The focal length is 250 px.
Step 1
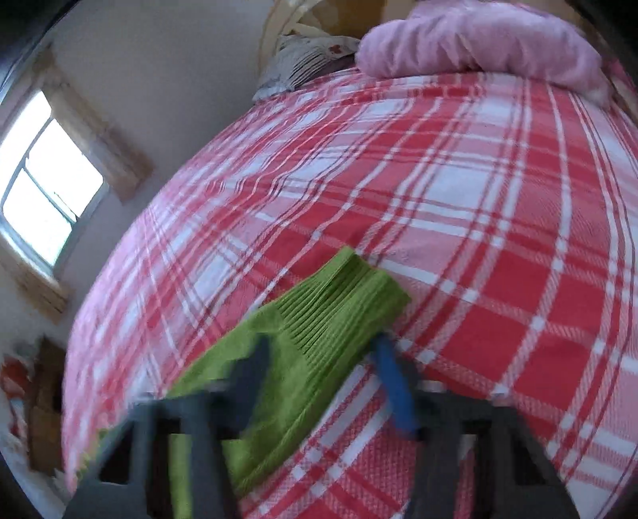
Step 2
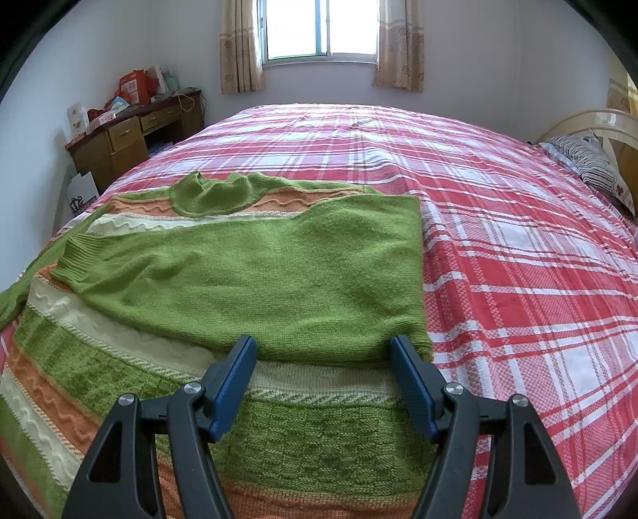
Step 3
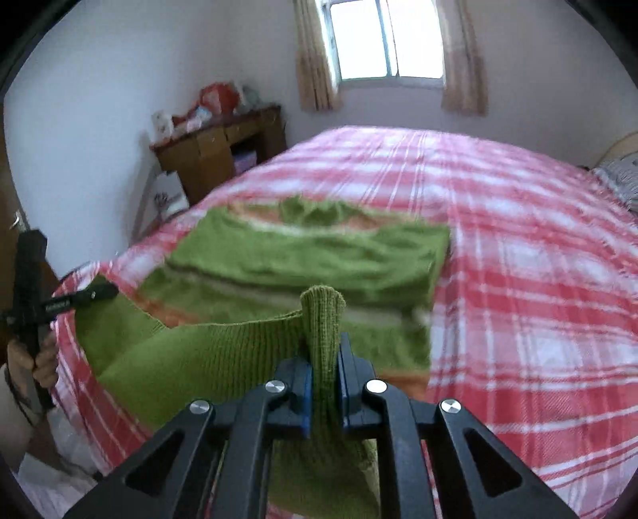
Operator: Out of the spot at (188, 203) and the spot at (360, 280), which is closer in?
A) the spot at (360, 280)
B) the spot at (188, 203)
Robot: A) the spot at (360, 280)
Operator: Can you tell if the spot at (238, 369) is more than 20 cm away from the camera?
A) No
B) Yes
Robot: A) No
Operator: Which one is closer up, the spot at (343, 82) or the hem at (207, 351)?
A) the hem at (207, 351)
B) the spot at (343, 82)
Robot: A) the hem at (207, 351)
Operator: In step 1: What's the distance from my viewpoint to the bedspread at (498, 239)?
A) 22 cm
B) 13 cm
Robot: B) 13 cm
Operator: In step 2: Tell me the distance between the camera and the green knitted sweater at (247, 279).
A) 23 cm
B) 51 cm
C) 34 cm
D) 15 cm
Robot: D) 15 cm
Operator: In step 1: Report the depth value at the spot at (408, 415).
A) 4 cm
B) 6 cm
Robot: B) 6 cm
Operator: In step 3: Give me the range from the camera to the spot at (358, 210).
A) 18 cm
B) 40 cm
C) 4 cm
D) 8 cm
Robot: B) 40 cm
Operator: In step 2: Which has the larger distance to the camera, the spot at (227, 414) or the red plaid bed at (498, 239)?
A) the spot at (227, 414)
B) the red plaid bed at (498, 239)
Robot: B) the red plaid bed at (498, 239)
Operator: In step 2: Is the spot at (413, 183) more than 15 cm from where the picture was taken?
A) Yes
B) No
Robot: A) Yes
